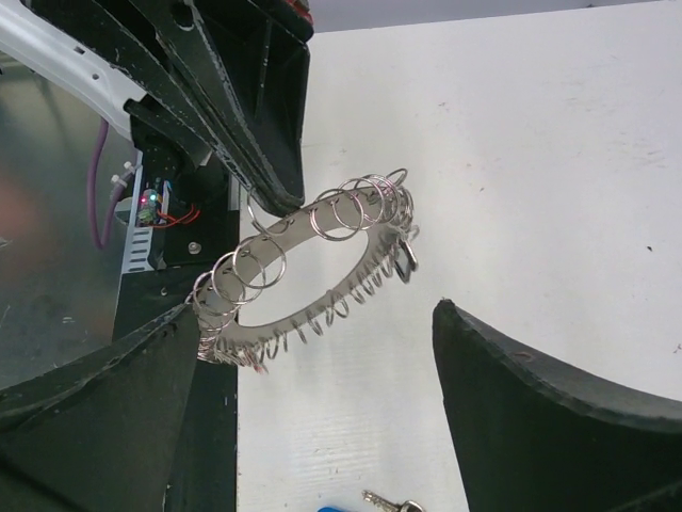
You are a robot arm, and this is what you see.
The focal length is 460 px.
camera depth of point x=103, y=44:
16.3 cm
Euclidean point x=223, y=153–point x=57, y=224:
42.9 cm
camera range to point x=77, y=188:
52.7 cm
